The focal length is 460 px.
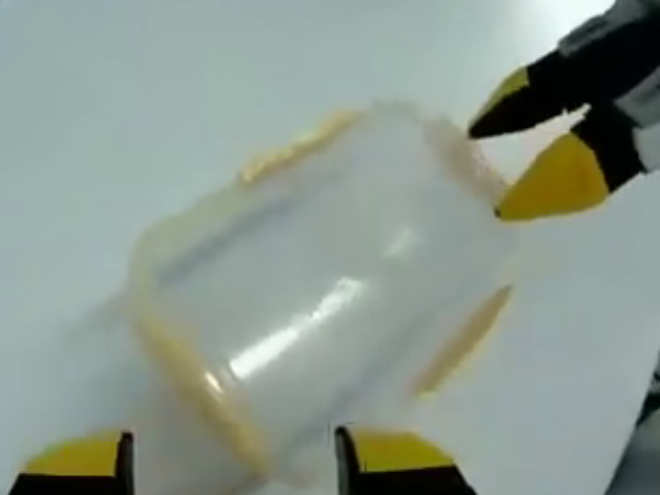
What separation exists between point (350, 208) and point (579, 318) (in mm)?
210

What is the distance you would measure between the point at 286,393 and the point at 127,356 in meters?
0.078

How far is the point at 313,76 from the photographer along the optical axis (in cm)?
30.7

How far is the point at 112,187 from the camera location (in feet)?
0.720

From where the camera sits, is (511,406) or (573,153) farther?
(511,406)

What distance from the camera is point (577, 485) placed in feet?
0.862

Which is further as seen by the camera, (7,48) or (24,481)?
(7,48)

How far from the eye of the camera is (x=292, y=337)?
22.7cm

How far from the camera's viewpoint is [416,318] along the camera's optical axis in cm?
26.1

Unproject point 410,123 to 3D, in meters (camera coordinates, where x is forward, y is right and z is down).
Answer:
(0.325, 0.061, -0.090)

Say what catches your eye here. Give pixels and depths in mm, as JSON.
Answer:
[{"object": "container", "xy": [322, 294], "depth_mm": 243}]

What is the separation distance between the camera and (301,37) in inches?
12.63

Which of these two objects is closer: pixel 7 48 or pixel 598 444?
pixel 7 48

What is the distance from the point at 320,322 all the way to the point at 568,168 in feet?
0.469

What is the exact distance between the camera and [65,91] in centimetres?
22.9

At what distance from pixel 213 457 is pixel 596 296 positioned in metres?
0.322

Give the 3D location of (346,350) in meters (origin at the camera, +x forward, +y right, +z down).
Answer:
(0.236, 0.009, 0.054)

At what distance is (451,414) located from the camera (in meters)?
0.246
